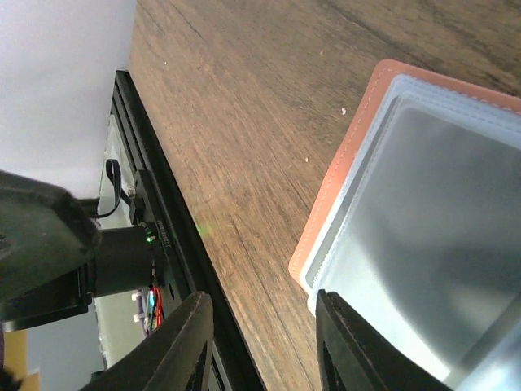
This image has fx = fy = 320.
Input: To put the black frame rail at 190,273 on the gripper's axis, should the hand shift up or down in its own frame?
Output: Down
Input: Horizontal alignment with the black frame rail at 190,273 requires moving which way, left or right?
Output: Left
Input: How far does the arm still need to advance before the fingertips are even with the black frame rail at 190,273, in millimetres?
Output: 147 mm
